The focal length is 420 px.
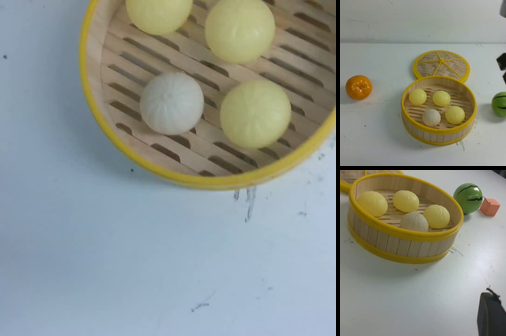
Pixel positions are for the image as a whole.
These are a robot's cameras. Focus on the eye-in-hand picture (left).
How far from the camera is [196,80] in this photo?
1.225 ft

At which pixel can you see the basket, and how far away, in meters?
(222, 179), 0.326 meters

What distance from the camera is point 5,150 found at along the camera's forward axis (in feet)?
1.506

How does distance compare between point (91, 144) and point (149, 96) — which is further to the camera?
point (91, 144)

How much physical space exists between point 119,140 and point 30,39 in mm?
187

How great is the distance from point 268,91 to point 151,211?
160mm

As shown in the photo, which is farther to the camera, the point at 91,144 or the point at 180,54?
the point at 91,144

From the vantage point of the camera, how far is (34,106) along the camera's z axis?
453 mm

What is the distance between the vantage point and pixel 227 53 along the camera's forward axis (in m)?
0.344

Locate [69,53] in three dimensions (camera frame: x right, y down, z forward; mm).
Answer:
(-100, -117, 446)

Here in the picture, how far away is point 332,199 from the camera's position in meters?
0.360

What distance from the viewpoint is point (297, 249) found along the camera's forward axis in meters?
0.364

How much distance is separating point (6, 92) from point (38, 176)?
97 millimetres

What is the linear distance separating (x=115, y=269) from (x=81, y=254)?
3.8 cm

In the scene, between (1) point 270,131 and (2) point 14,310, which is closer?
(1) point 270,131

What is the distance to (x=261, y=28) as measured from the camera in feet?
1.090

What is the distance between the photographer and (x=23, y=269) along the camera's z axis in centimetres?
44.0

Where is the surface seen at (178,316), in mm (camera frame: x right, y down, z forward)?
(10, 137, 389)
